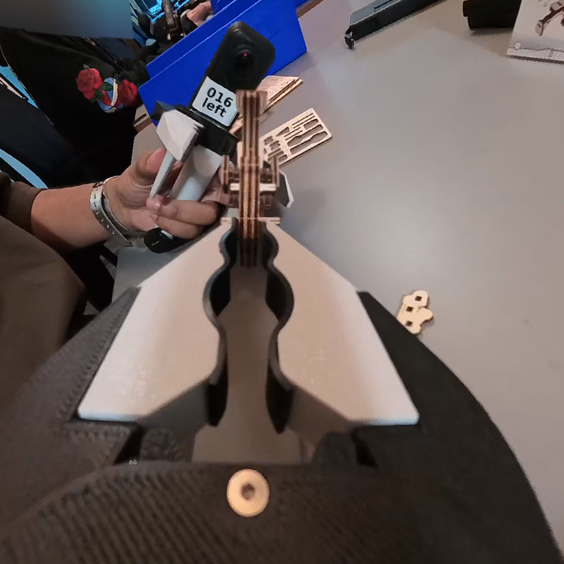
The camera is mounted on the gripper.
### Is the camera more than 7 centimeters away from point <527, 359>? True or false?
True.

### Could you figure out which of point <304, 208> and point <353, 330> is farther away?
Point <304, 208>.

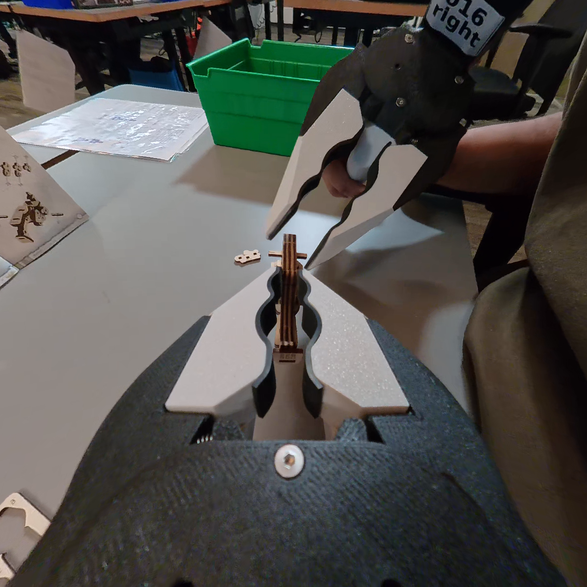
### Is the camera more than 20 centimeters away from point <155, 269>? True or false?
True.

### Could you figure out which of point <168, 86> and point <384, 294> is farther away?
Point <168, 86>.

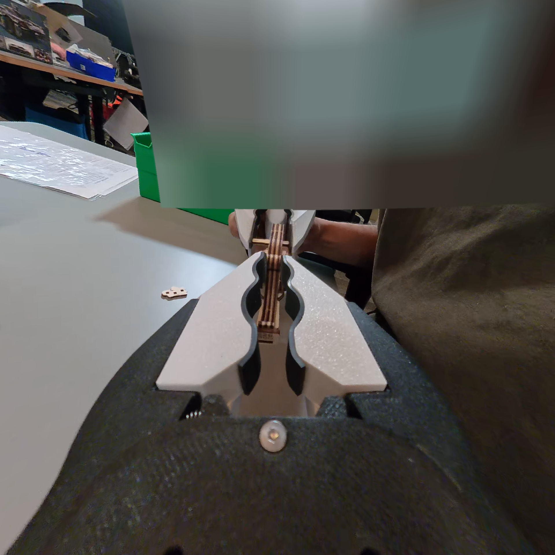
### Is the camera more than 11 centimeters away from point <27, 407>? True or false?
True.

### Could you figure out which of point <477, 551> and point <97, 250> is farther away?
Point <97, 250>.

